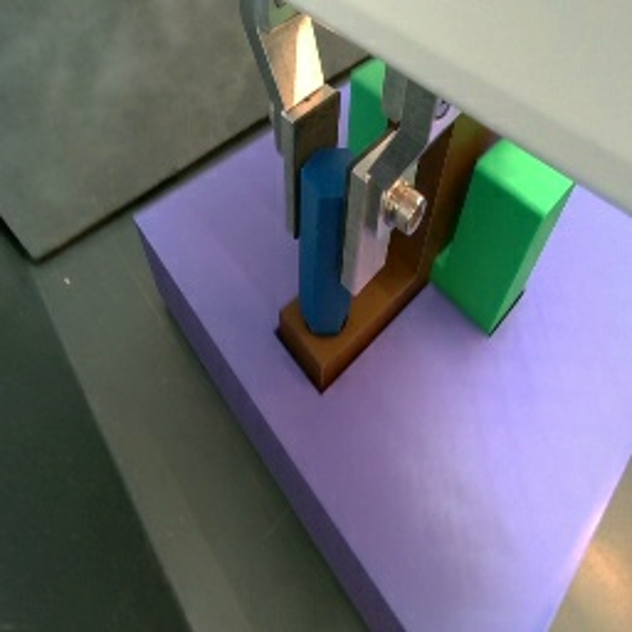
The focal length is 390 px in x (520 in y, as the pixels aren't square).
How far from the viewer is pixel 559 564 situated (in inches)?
5.26

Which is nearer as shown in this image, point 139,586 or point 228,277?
point 139,586

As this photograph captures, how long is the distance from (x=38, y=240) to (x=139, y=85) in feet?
0.373

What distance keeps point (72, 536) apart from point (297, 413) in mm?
91

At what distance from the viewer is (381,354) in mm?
174

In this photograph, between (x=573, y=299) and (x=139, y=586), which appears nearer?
(x=139, y=586)

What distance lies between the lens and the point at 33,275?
267mm

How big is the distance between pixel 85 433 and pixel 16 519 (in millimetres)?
76

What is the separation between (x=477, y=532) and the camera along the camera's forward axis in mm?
139

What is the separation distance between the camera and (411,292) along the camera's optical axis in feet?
0.623

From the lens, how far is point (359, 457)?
0.152m

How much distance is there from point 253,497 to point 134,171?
0.689ft

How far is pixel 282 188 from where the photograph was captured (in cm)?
22.7

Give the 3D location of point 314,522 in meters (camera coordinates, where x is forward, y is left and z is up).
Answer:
(0.164, -0.003, -0.065)

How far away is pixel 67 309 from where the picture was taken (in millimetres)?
253

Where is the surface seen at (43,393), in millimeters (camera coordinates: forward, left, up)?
(187, 130, -28)

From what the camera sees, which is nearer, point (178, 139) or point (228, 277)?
point (228, 277)

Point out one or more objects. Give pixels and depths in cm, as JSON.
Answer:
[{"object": "lavender board", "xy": [420, 482], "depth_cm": 14.7}, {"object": "blue peg", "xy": [324, 235], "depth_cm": 13.7}, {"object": "brown strip", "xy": [344, 329], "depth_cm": 17.0}]
